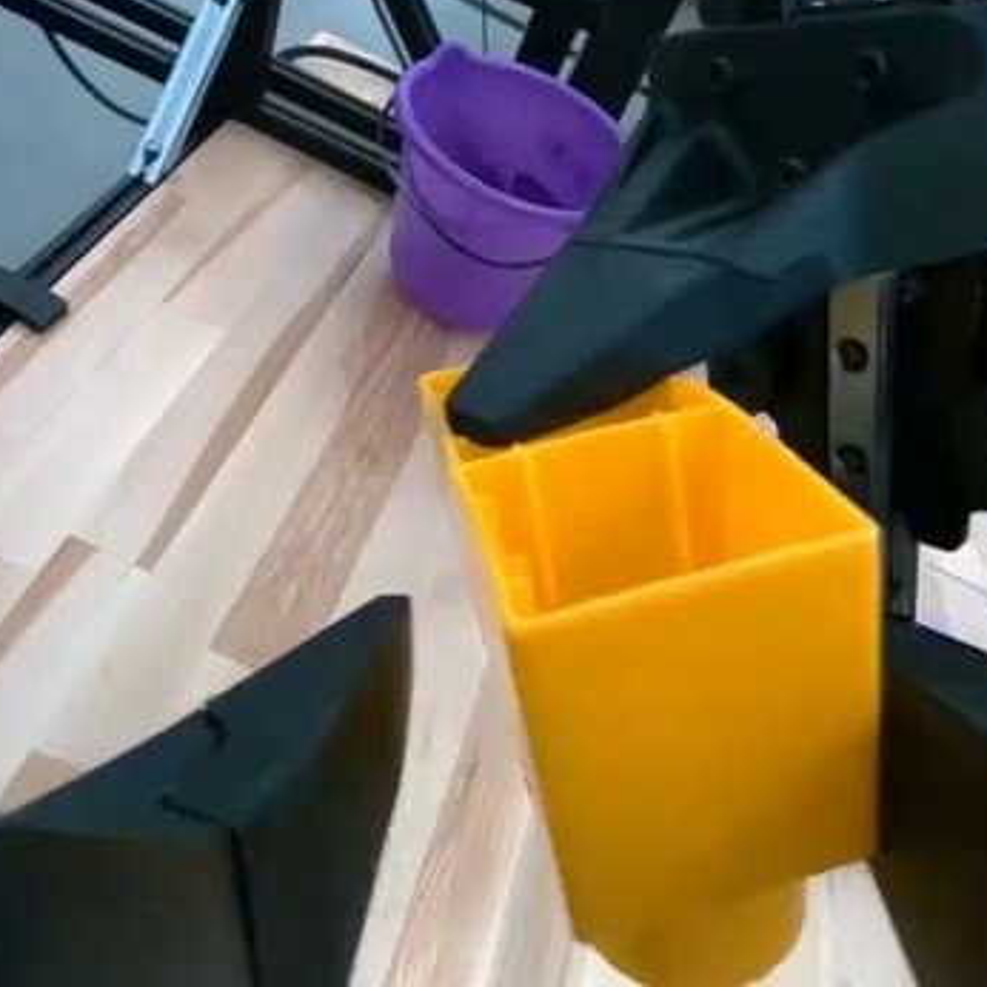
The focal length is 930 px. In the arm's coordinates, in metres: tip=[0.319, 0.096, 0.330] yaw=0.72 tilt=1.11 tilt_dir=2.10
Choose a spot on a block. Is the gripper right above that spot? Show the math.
Block: at (686, 646)
Where the gripper would land: (620, 637)
Error right in the picture: about -0.006 m, ignoring height (the point only appears right of the landing spot because of the viewpoint)
Error up in the picture: about -0.016 m
Picture right, in the arm's axes = (cos(yaw), sin(yaw)) = (cos(0.72), sin(0.72)) = (0.752, 0.659)
Picture up, in the arm's axes = (-sin(yaw), cos(yaw)) = (-0.659, 0.752)
Move = error right * picture right + error up * picture up = -0.006 * (0.752, 0.659) + (-0.016) * (-0.659, 0.752) = (0.006, -0.016) m
Target = tip + move = (0.319, 0.096) + (0.006, -0.016) = (0.325, 0.080) m
Distance to move = sqrt(0.006^2 + (-0.016)^2) = 0.017 m
Lined up (within 0.02 m)? 0.017 < 0.02, so yes
